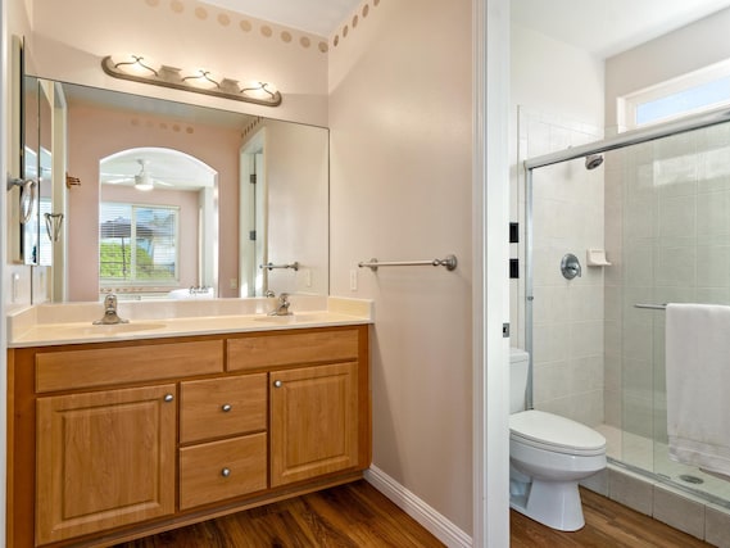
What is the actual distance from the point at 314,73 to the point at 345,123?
440mm

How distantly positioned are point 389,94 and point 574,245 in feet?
4.71

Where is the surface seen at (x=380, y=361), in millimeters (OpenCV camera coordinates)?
(81, 446, 2219)

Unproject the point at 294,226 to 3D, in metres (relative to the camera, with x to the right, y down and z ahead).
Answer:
(-0.42, -0.29, 2.63)

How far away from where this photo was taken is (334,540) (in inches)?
70.1

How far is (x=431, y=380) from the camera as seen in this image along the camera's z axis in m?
1.86

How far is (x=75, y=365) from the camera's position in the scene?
1.64 metres

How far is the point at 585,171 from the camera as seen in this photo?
103 inches

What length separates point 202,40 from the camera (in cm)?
234

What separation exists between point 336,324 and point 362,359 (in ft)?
0.84

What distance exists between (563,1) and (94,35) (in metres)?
2.33

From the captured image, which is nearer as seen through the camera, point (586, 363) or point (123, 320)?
point (123, 320)

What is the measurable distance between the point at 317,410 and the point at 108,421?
34.3 inches

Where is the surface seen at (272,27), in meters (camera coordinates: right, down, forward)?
(-0.53, -1.42, 2.52)

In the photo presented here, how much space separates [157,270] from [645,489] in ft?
8.55

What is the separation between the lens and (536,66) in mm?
2465

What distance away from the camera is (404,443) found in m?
2.01

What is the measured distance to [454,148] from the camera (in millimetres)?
1724

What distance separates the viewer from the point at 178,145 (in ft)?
7.71

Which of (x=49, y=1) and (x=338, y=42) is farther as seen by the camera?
(x=338, y=42)

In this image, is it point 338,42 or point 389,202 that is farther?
point 338,42
